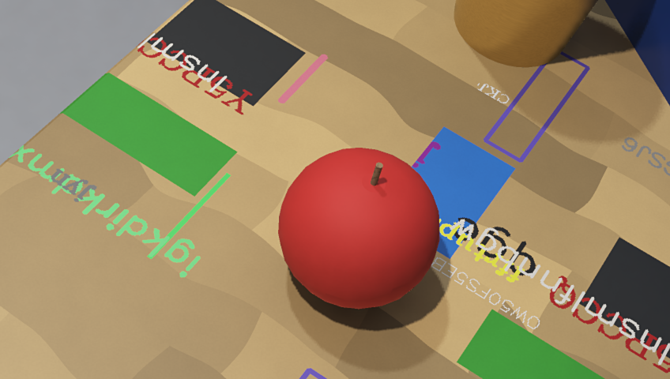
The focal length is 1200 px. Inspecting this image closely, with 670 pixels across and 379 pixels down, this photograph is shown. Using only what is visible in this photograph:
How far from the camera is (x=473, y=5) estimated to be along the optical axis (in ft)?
1.76

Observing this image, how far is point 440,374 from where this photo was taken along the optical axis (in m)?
0.45

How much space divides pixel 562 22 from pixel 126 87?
0.19 metres

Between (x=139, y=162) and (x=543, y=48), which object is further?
(x=543, y=48)

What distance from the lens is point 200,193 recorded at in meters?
0.48

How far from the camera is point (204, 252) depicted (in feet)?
1.52

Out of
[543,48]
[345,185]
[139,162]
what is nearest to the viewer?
[345,185]

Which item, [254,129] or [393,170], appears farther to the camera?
[254,129]

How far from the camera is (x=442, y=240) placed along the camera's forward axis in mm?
485

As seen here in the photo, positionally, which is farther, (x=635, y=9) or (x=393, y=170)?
(x=635, y=9)

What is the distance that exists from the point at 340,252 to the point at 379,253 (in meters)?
0.01

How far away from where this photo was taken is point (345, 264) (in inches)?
16.55

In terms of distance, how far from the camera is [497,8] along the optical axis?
52.5 cm

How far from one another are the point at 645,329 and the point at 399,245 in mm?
119

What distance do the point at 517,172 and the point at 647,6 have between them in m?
0.11

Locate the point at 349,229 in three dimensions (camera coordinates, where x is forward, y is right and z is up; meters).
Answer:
(0.418, 0.005, -0.014)

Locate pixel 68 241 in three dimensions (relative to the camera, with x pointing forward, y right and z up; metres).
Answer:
(0.454, -0.101, -0.020)

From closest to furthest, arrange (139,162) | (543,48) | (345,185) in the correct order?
(345,185) < (139,162) < (543,48)

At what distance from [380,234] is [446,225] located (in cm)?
7.8

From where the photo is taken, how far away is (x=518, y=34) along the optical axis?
533 mm

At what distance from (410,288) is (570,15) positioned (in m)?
0.16

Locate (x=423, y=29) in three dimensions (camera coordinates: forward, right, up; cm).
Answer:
(55.8, 4.1, 7.4)

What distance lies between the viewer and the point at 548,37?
21.08 inches
